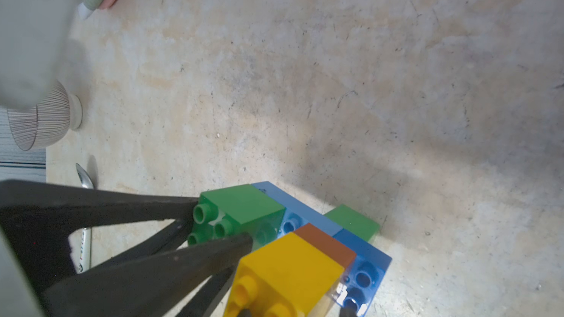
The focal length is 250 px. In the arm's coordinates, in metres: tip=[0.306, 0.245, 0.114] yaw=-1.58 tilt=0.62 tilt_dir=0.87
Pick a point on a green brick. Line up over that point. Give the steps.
Green brick: pixel (234, 210)
Spot straight below the gripper: (301, 313)
Offset right in the picture: about -0.044 m
Offset up in the picture: about 0.028 m
Picture right, in the arm's axes = (cos(yaw), sin(yaw)) = (cos(-1.58), sin(-1.58)) = (-0.009, -1.000)
Picture up, in the arm's axes = (-sin(yaw), cos(yaw)) = (1.000, -0.009)
Move = offset right * picture right + offset up * picture up = -0.044 * (-0.009, -1.000) + 0.028 * (1.000, -0.009) = (0.028, 0.044) m
Goal = tip + move = (0.306, 0.245) + (0.028, 0.044) = (0.334, 0.289) m
Length of the move = sqrt(0.028^2 + 0.044^2) = 0.052 m
Lined up already (within 0.02 m)? 0.052 >= 0.02, so no
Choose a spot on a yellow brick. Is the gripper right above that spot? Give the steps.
Yellow brick: pixel (287, 276)
Spot straight below the gripper: (301, 313)
Offset right in the picture: about -0.001 m
Offset up in the picture: about 0.016 m
Picture right, in the arm's axes = (cos(yaw), sin(yaw)) = (cos(-1.58), sin(-1.58)) = (-0.009, -1.000)
Picture up, in the arm's axes = (-sin(yaw), cos(yaw)) = (1.000, -0.009)
Move = offset right * picture right + offset up * picture up = -0.001 * (-0.009, -1.000) + 0.016 * (1.000, -0.009) = (0.016, 0.001) m
Goal = tip + move = (0.306, 0.245) + (0.016, 0.001) = (0.322, 0.246) m
Length of the move = sqrt(0.016^2 + 0.001^2) = 0.016 m
Lined up (within 0.02 m)? 0.016 < 0.02, so yes
